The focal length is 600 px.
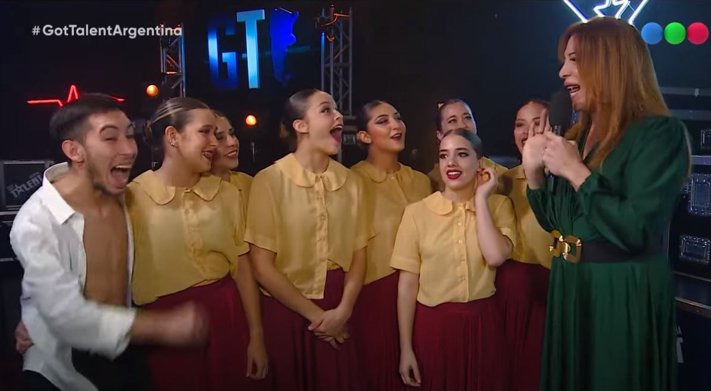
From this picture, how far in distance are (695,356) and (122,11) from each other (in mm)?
2464

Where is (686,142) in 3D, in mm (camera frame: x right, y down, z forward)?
(938, -150, 1698)

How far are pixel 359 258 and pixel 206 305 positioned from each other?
52cm

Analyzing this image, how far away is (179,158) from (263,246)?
37cm

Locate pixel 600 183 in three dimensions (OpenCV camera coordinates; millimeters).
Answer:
(682, -34, 1670)

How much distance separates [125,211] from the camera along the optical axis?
1722 millimetres

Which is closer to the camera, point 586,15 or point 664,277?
point 664,277

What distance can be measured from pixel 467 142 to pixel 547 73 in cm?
42

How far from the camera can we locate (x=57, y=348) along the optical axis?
167 centimetres

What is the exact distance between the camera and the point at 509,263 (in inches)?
84.0

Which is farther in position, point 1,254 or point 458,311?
point 458,311

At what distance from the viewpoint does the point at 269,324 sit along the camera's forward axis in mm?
1941

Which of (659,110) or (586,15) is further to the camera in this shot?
(586,15)

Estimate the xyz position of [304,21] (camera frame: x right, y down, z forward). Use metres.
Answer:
(-0.17, -0.57, 1.95)

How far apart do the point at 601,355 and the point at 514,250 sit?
1.49ft

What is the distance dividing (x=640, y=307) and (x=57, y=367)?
5.59 feet

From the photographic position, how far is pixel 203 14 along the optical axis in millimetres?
1874

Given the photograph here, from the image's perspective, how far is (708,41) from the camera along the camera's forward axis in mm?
2371

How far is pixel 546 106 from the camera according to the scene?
2172mm

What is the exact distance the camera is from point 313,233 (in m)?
1.94

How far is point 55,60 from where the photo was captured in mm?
1781
